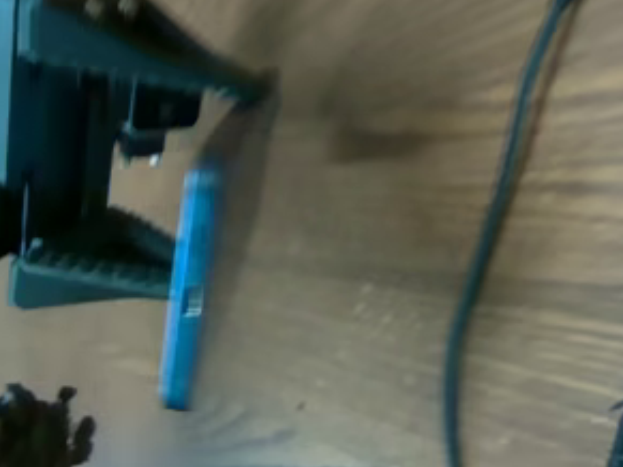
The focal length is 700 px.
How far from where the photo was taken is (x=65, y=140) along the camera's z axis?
277 mm

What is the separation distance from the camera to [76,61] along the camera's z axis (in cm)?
22.5

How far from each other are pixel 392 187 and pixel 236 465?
21.4 cm

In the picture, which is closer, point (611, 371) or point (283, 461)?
point (611, 371)

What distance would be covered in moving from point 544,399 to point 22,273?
0.191 meters

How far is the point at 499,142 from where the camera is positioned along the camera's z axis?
264 mm

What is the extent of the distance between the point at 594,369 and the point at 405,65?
6.12 inches

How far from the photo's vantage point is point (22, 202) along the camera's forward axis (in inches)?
10.72

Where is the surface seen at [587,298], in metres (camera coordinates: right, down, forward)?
(0.093, 0.022, 0.232)

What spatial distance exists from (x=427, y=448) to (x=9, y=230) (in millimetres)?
189

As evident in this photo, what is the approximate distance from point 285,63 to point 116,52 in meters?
0.188

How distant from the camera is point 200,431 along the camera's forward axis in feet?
1.571

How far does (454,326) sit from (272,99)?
7.59 inches

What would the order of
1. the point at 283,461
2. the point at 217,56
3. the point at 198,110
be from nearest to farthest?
1. the point at 217,56
2. the point at 198,110
3. the point at 283,461

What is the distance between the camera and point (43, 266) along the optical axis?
0.257 meters

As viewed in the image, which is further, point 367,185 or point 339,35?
point 339,35

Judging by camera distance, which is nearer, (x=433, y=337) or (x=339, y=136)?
(x=433, y=337)

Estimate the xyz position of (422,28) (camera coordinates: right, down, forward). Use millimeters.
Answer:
(50, -92, 303)

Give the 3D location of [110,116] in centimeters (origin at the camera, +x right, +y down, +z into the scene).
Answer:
(-8.4, -4.9, 29.3)

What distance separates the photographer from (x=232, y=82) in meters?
0.230

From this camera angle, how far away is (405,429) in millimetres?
307

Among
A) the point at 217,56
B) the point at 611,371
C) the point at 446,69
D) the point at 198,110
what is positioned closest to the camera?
the point at 611,371

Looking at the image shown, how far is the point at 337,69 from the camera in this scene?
35.8 centimetres
